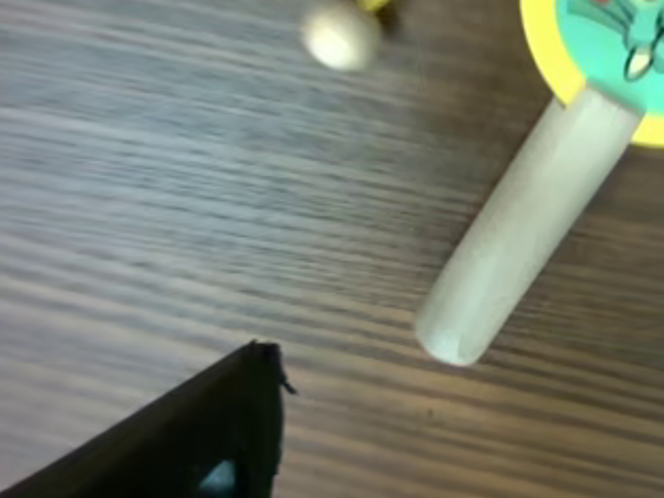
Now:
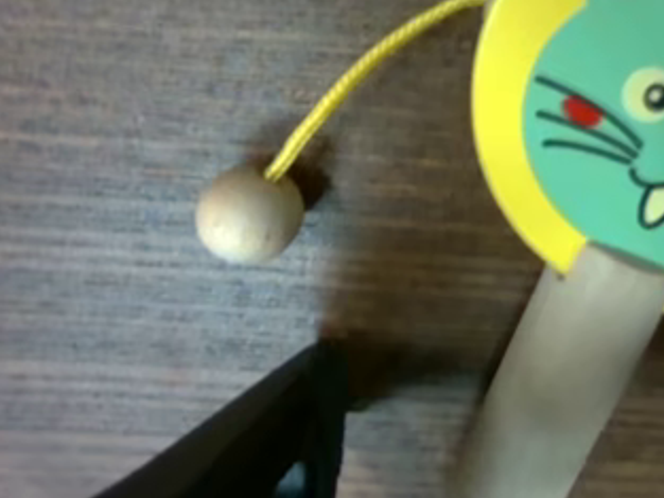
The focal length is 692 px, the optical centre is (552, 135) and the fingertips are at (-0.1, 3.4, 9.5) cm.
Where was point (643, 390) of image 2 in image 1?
[603, 211]
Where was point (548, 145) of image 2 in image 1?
[570, 12]
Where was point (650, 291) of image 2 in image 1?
[623, 122]
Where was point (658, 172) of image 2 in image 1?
[642, 41]
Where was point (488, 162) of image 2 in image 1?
[526, 17]
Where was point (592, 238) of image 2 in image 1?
[590, 81]
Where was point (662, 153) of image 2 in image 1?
[647, 28]
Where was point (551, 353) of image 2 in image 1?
[547, 159]
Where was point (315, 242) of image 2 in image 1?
[381, 66]
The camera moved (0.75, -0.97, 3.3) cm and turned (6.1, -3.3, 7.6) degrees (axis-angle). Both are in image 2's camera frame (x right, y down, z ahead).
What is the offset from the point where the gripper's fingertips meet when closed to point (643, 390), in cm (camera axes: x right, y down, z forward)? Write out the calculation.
Same point in image 1: (603, 211)
Lens distortion: small
Corrected for the turn = (603, 211) rotated by (-6.1, 3.3, -7.6) degrees = (659, 277)
Disparity in y = 277 − 390 = -113 px
Pixels from centre = 277 − 135 = 142 px
Depth = (focal length × move down − pixels from centre × move ahead) / disparity = (692 × (-0.97) − 142 × 3.3) / (-113) = (-671.24 − 468.6) / (-113) = -1139.84 / (-113) = 10.1 cm
Right of the camera = (x − centre x) × depth / focal length = (643 − 552) × 10.1 / 692 = 1.3 cm
Down from the camera = (y − centre y) × depth / focal length = (390 − 135) × 10.1 / 692 = 3.7 cm
Offset = (right, down, depth) − fingertips = (1.3, 3.7, 10.1) − (-0.1, 3.4, 9.5) = (1.4, 0.3, 0.6) cm
Between the fingers? yes
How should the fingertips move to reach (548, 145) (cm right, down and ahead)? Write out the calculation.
Same point in image 1: (570, 12)
Lens distortion: small
Corrected for the turn = (570, 12) rotated by (-6.1, 3.3, -7.6) degrees = (598, 83)
Disparity in y = 83 − 145 = -62 px
Pixels from centre = 83 − 135 = -52 px
Depth = (focal length × move down − pixels from centre × move ahead) / disparity = (692 × (-0.97) − (-52) × 3.3) / (-62) = (-671.24 − (-171.6)) / (-62) = -499.64 / (-62) = 8.1 cm
Right of the camera = (x − centre x) × depth / focal length = (548 − 552) × 8.1 / 692 = 0.0 cm
Down from the camera = (y − centre y) × depth / focal length = (145 − 135) × 8.1 / 692 = 0.1 cm
Offset = (right, down, depth) − fingertips = (0.0, 0.1, 8.1) − (-0.1, 3.4, 9.5) = (0.1, -3.3, -1.4) cm
Between the fingers? no
